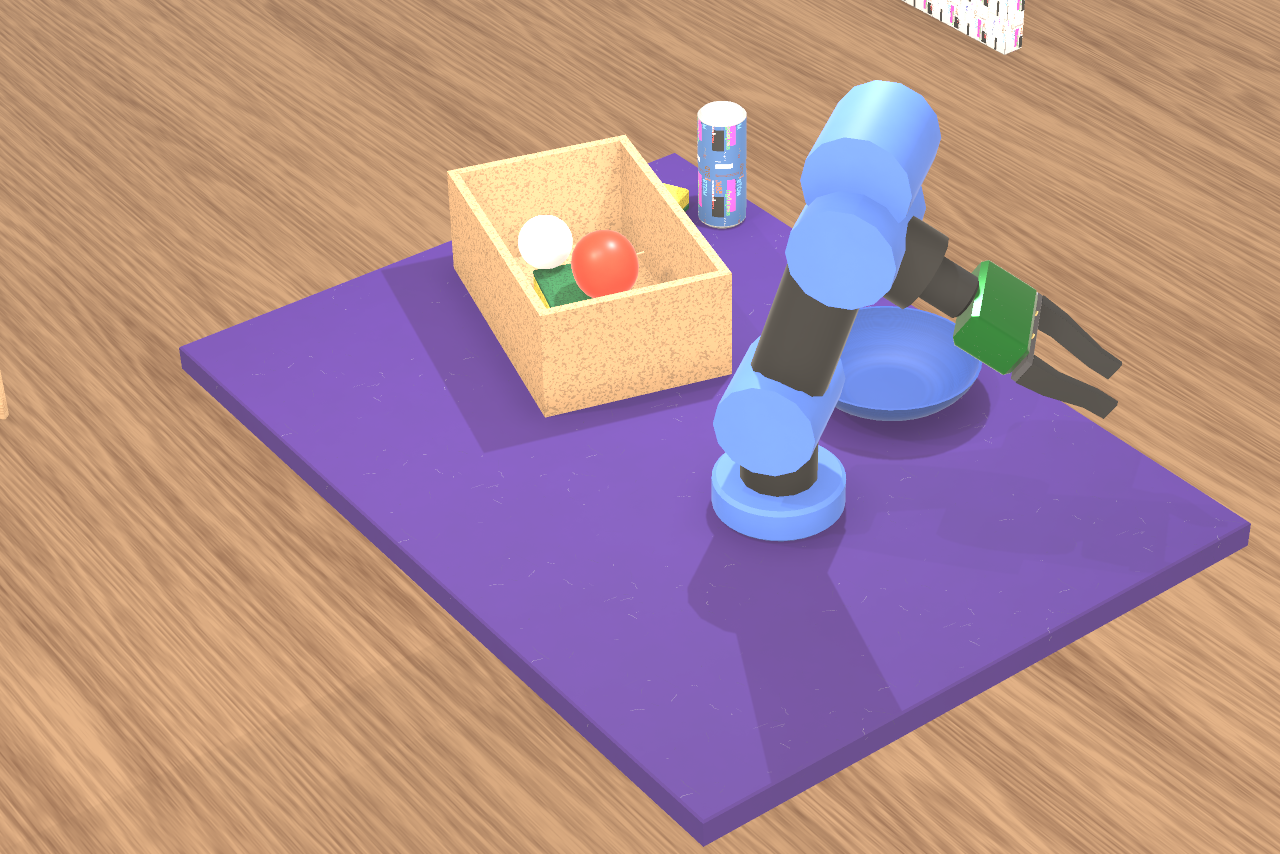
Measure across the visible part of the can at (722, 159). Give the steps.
Physical span ≈ 14.1 cm
Endpoints: (722, 101), (722, 228)
Apparent span = 228 - 101 = 127 px
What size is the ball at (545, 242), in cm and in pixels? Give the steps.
Physical span ≈ 5.6 cm
Endpoints: (518, 242), (572, 242)
Apparent span = 572 - 518 = 54 px
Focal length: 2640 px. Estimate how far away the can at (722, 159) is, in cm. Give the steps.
Distance = focal length * physical span / apparent span = 2640 * 14.1 / 127 = 293.1 cm
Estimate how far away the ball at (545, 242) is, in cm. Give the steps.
Distance = focal length * physical span / apparent span = 2640 * 5.6 / 54 = 273.8 cm
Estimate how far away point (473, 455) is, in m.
2.560
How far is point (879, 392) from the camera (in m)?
2.626
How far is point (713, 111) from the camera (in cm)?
283.3
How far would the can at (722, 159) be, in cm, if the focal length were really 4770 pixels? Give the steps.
Distance = focal length * physical span / apparent span = 4770 * 14.1 / 127 = 529.6 cm
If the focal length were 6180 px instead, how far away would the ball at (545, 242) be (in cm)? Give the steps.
Distance = focal length * physical span / apparent span = 6180 * 5.6 / 54 = 640.9 cm
